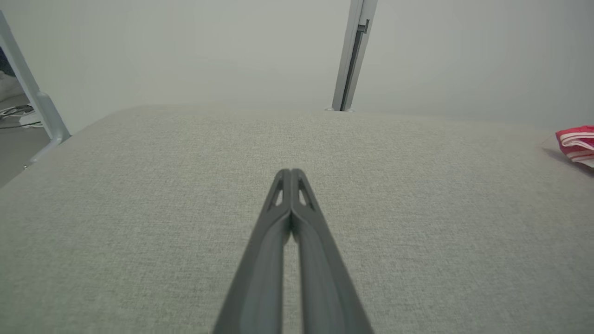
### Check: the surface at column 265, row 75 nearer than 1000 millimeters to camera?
yes

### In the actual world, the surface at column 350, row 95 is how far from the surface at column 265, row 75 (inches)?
~11 inches

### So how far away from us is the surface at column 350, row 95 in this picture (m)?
~0.74 meters

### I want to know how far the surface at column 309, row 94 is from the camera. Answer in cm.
~74 centimeters

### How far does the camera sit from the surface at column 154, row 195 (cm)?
~23 centimeters

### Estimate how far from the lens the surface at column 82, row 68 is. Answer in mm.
~710 millimeters

